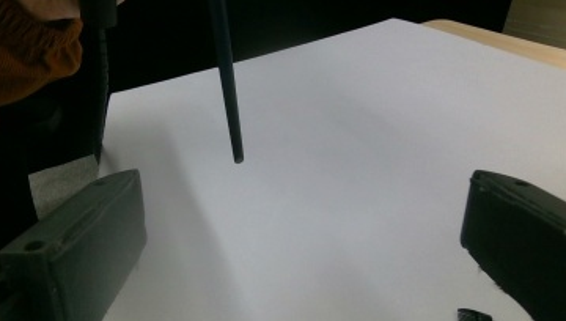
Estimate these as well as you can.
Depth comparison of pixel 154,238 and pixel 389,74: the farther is pixel 389,74.
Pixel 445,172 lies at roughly 10.8 inches from the camera.
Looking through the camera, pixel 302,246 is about 9.3 inches away.
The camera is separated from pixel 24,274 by 2.1 inches.
